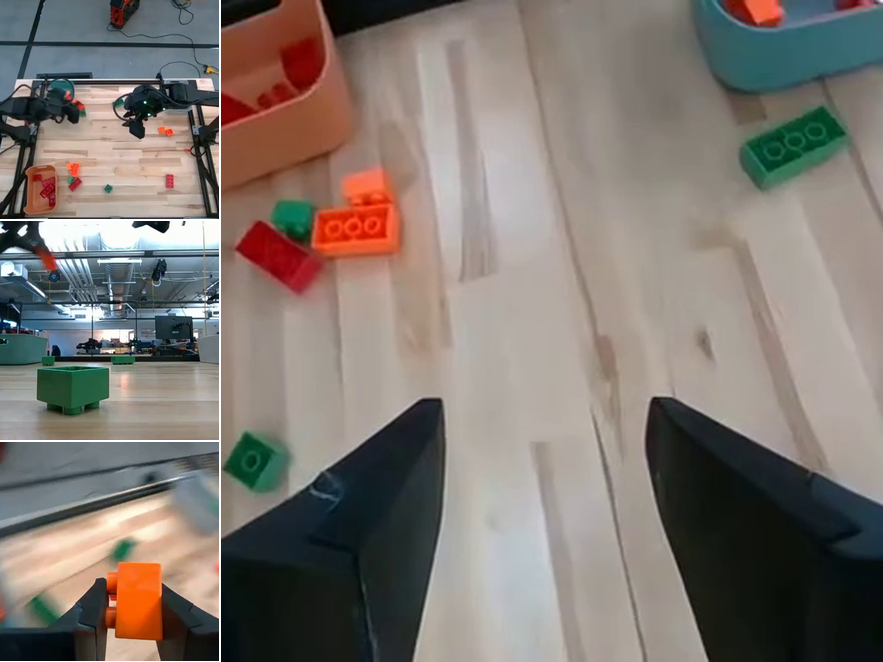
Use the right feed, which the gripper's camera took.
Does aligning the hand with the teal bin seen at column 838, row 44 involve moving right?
yes
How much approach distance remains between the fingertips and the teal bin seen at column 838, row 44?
about 14.0 inches
